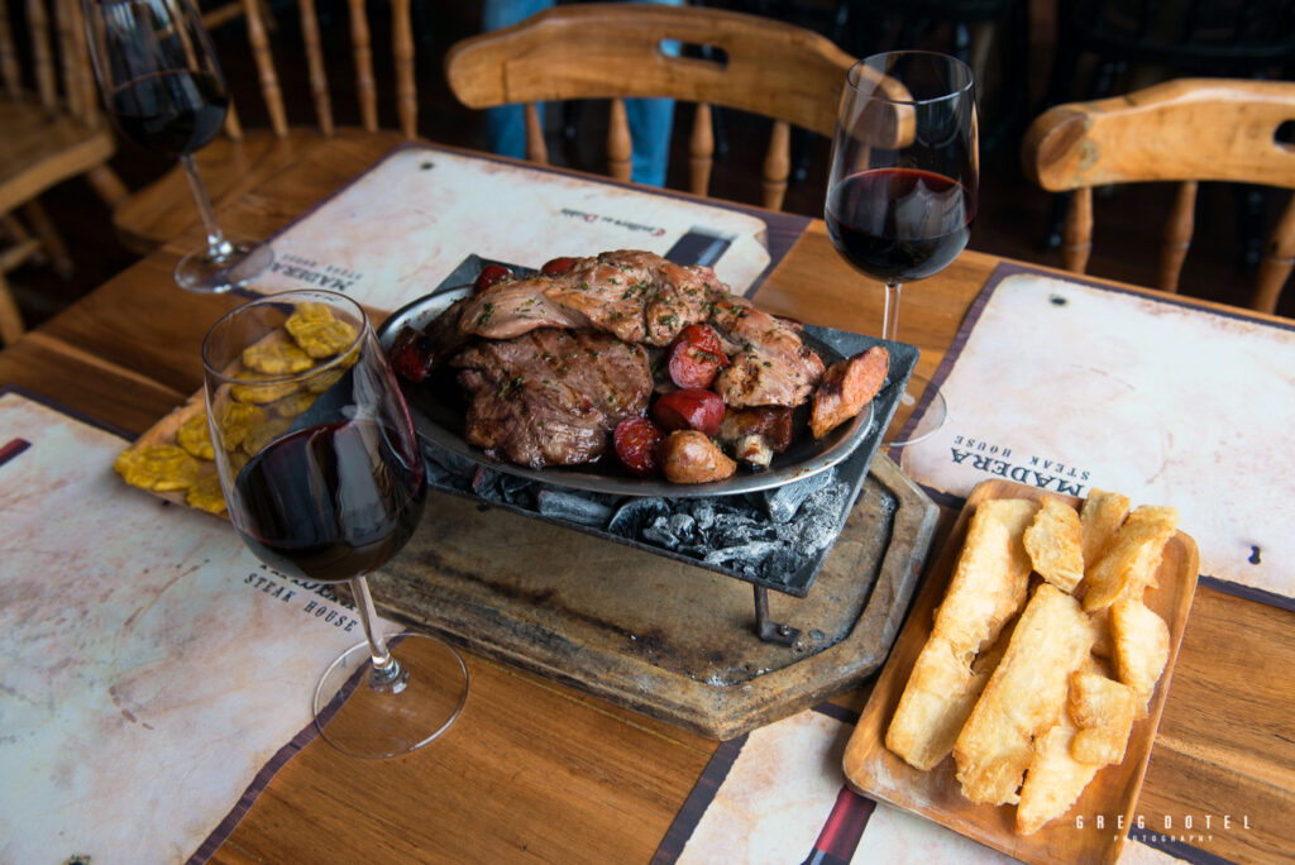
Set the gripper width for the sausage seen at (x=847, y=388): how wide is it in centimetres? A rough figure will do. Format: JSON
Answer: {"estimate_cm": 3}
I'm trying to figure out if the grilled meat seen at (x=600, y=300) or the placemat seen at (x=502, y=225) is closer to the camera. Which? Format: JSON
Answer: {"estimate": "grilled meat"}
Teleop here, how wide is the yuca fry seen at (x=964, y=634) so I can set the jaws in centimetres? A rough figure will do. Format: JSON
Answer: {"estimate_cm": 3}
